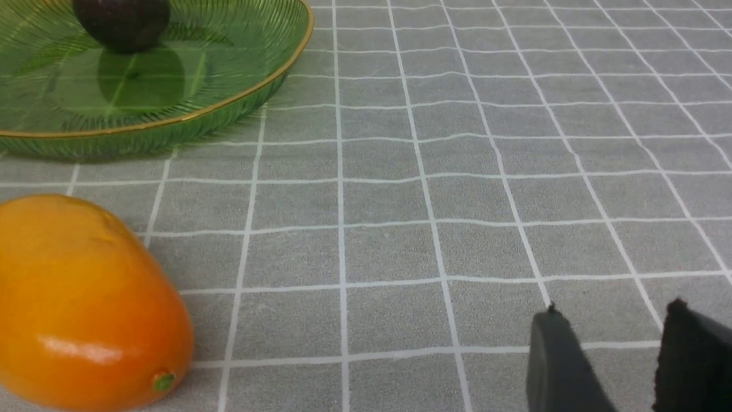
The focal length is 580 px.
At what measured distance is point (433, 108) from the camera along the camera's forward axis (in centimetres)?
40.3

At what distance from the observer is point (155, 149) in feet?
1.17

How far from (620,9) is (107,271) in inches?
21.18

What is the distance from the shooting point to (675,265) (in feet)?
0.96

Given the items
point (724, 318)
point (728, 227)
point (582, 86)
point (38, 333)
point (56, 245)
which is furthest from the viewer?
point (582, 86)

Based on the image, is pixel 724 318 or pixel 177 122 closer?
pixel 724 318

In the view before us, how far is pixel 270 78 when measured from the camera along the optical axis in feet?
1.18

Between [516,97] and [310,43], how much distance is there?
0.17 metres

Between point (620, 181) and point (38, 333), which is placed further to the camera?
point (620, 181)

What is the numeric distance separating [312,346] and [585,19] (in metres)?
0.44

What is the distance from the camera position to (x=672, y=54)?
0.49 metres

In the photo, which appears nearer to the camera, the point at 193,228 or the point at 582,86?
the point at 193,228

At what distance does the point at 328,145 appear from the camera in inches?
14.34

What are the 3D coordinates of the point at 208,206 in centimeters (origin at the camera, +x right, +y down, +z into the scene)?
(-8.5, 0.0, 31.7)

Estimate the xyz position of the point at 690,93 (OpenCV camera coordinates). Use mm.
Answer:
(248, -86, 435)

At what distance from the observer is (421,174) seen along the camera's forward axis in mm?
345

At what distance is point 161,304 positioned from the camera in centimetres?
21.0

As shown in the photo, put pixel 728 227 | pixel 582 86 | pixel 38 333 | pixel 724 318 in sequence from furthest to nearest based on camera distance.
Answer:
pixel 582 86, pixel 728 227, pixel 724 318, pixel 38 333

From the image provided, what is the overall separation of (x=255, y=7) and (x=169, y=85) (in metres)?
0.10

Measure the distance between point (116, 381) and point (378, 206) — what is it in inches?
6.50

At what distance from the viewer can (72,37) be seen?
1.493 feet

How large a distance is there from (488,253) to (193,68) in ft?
0.87

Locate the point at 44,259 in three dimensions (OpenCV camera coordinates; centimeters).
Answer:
(-11.5, 1.9, 21.2)
